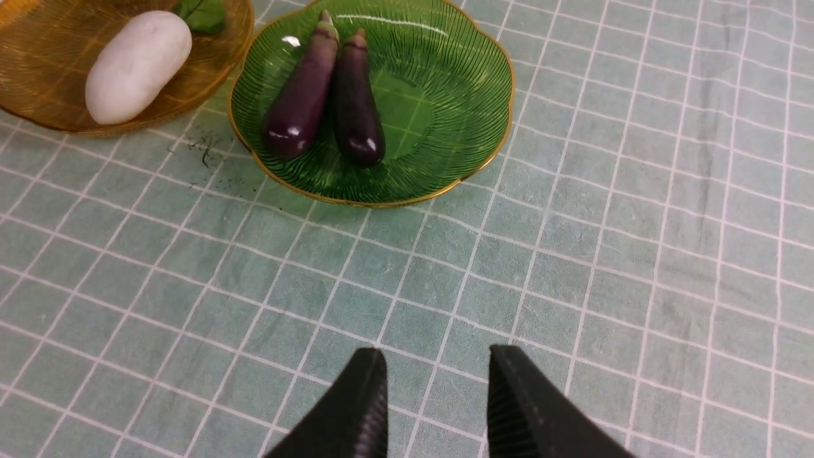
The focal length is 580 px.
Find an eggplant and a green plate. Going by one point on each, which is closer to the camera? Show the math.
Eggplant: pixel (292, 118), depth ~ 48.2 cm
Green plate: pixel (442, 74), depth ~ 56.2 cm
Comparison: 48.2 < 56.2
Closer to the camera: eggplant
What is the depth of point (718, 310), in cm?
45.4
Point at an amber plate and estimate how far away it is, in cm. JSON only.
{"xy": [58, 32], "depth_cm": 58.0}
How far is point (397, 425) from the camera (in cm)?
40.9
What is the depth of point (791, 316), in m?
0.453
